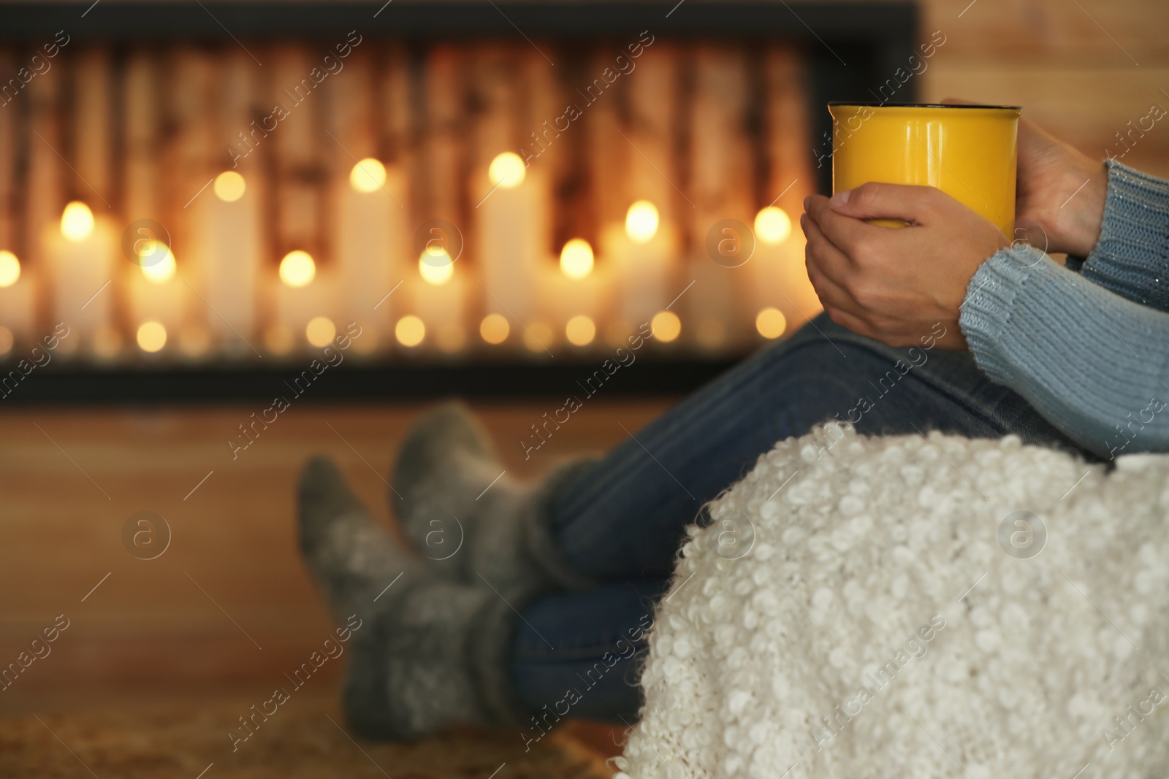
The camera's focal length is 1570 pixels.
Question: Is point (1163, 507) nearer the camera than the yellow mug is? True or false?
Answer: True.

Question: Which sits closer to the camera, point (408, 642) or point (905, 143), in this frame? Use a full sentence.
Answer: Of point (905, 143) and point (408, 642), the one nearer the lens is point (905, 143).

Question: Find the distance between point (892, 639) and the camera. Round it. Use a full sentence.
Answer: From the lens, point (892, 639) is about 66 cm away.

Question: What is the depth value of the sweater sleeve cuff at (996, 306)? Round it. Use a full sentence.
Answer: The sweater sleeve cuff at (996, 306) has a depth from the camera of 75 cm.

